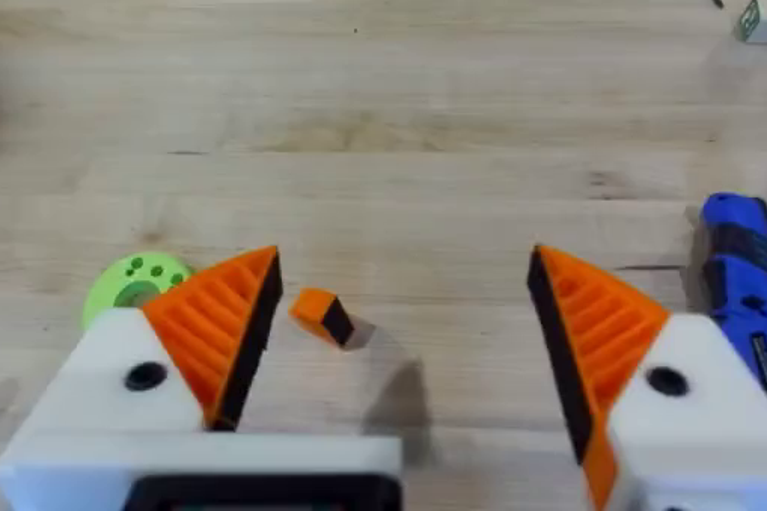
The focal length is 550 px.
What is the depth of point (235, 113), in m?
0.52
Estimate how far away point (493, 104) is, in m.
0.50
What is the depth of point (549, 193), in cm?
45.7
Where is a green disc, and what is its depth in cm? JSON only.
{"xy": [140, 276], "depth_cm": 43.5}
